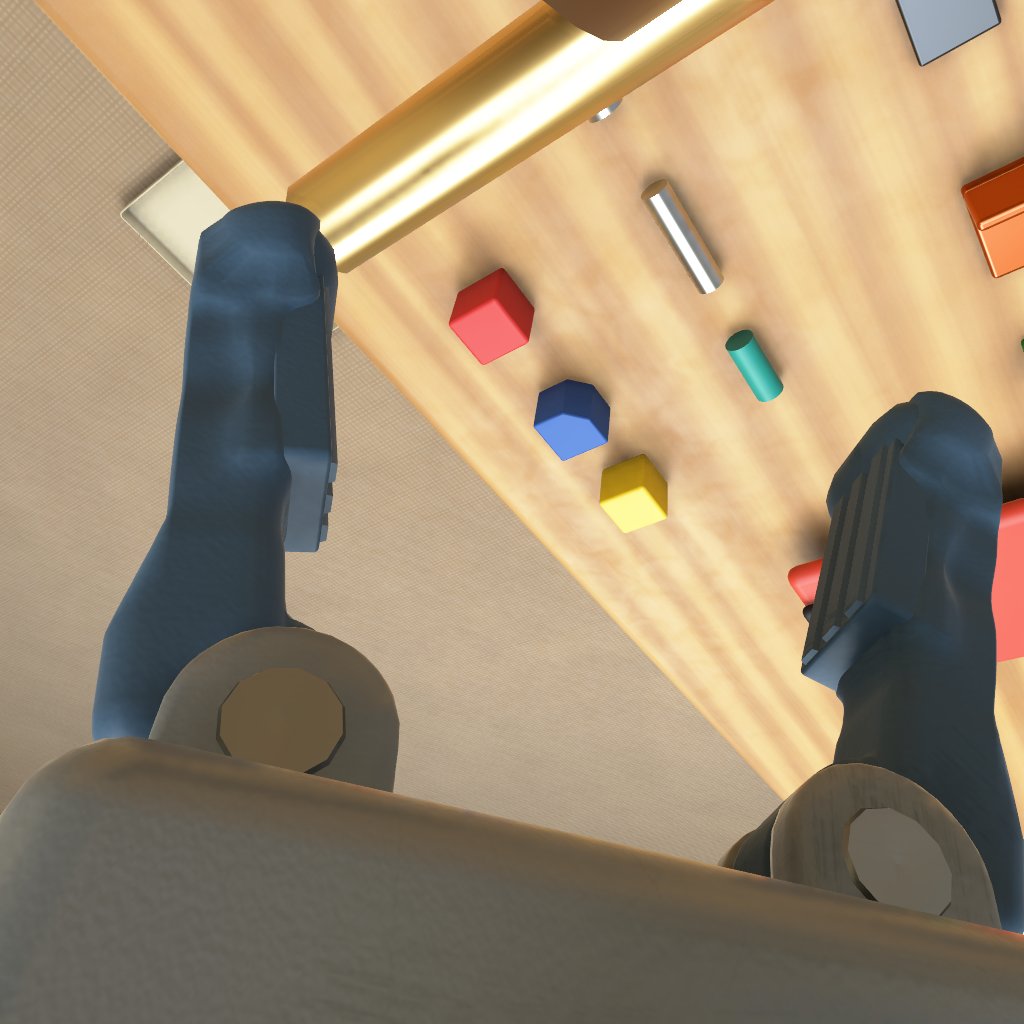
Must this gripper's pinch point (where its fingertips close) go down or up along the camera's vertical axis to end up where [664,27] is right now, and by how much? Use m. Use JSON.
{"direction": "up", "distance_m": 0.098}

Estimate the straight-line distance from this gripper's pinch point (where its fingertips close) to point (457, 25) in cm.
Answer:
43.8

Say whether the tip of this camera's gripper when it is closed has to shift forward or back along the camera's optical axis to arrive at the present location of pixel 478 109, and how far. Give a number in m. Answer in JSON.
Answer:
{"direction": "forward", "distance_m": 0.115}

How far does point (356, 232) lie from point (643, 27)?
100 millimetres

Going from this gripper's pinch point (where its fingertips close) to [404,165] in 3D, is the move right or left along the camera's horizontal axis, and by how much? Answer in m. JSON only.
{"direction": "left", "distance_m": 0.043}

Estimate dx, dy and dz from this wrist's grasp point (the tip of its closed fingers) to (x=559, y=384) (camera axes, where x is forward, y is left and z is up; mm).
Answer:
(525, -22, 73)

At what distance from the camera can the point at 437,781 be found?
2887 millimetres

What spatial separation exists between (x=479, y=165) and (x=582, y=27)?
0.252 feet

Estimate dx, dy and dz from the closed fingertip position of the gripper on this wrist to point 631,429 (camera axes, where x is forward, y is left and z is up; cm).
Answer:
(55.2, -7.9, 4.3)

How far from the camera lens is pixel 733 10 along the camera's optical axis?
0.697ft

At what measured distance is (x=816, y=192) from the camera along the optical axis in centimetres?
52.3

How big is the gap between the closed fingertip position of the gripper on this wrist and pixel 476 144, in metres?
0.146

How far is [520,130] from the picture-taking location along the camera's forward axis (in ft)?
0.780

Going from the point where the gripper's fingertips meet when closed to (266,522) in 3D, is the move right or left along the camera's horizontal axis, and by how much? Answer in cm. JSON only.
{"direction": "left", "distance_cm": 3.5}

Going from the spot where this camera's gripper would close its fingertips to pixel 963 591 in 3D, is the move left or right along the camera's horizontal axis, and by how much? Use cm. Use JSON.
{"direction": "right", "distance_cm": 3.8}

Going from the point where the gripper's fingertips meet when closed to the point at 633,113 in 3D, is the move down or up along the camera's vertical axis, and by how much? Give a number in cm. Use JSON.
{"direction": "up", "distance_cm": 20.7}

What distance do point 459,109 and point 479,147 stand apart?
0.011 m

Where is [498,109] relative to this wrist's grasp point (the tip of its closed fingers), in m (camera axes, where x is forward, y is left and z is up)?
(0.113, 0.016, 0.087)

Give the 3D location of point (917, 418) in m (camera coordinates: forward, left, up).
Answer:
(0.112, -0.052, 0.012)

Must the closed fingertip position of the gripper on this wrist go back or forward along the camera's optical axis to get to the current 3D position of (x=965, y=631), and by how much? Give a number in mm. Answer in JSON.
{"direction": "back", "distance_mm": 28}
